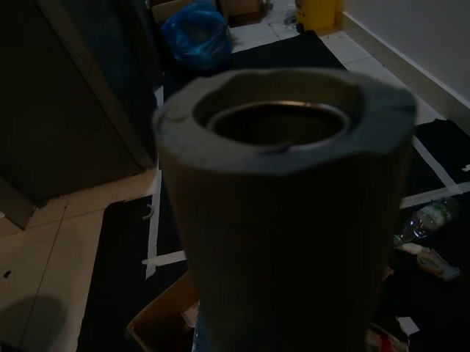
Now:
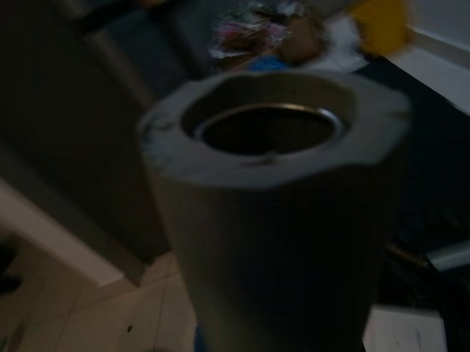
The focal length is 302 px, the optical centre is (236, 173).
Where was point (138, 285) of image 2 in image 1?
[24, 228]
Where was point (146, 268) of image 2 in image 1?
[36, 210]
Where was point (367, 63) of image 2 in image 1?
[298, 34]
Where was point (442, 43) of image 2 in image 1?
[362, 29]
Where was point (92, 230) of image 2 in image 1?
out of view
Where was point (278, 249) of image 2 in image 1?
on the gripper
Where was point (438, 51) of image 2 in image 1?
[358, 36]
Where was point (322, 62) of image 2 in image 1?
[259, 26]
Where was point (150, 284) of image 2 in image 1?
[40, 228]
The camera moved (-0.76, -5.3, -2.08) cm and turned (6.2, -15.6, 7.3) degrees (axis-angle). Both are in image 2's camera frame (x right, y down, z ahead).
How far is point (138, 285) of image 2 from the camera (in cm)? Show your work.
Same point in image 1: (24, 228)
Lens distortion: small
With the camera's turn undone = (24, 228) rotated by (-6.2, 15.6, -7.3) degrees = (134, 272)
Parallax in y = 272 − 285 = -13 px
Pixels from centre = 272 − 173 = 99 px
Depth = (focal length × move down − pixels from centre × move ahead) ÷ parallax = (302 × (-5.3) − 99 × (-2.08)) ÷ (-13) = (-1600.6 − (-205.92)) ÷ (-13) = -1394.68 ÷ (-13) = 107.3 cm
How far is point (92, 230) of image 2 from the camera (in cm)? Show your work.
Same point in image 1: out of view, so can't triangulate
Depth by eye ≈ 99.1 cm
